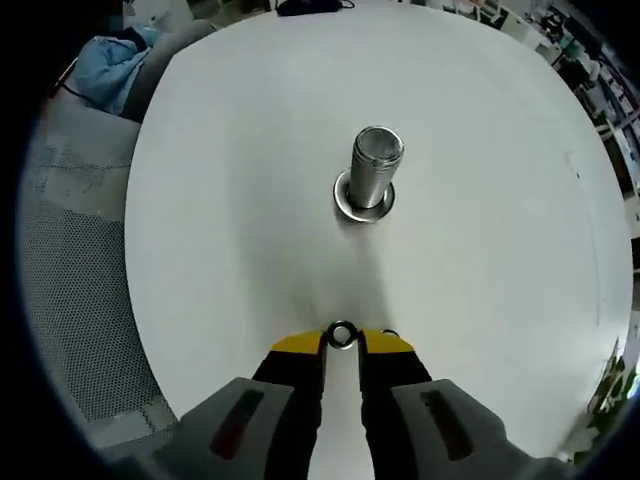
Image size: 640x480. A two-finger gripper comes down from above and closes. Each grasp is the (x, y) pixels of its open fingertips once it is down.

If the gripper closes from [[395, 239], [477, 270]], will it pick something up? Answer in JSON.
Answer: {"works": false, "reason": "misses"}

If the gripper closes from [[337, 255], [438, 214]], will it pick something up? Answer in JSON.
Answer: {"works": false, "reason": "misses"}

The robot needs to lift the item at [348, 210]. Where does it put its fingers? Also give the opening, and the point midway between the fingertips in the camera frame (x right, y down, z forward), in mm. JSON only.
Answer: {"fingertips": [[319, 160], [418, 203]], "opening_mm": 54, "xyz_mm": [16, -28, 100]}

